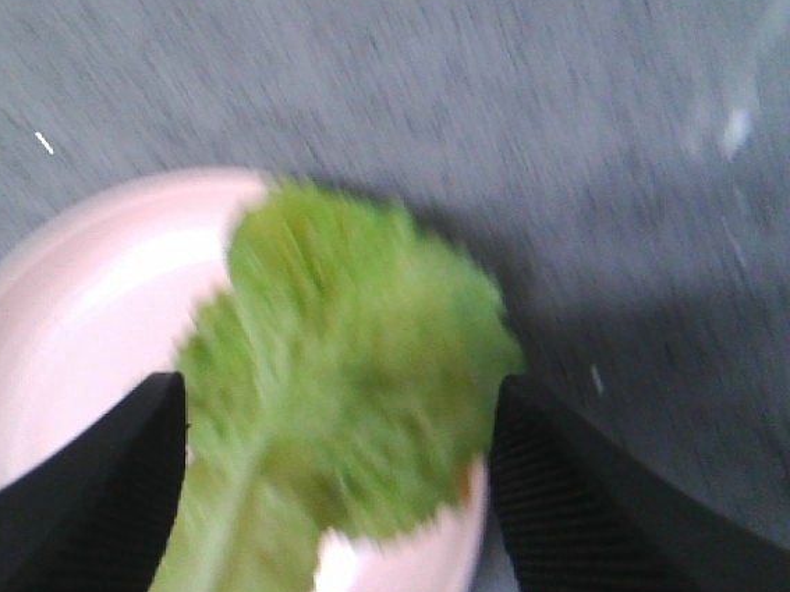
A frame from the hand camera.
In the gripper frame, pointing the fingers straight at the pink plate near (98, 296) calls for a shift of 0.093 m to the left and 0.040 m down.
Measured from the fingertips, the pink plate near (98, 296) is 0.174 m away.
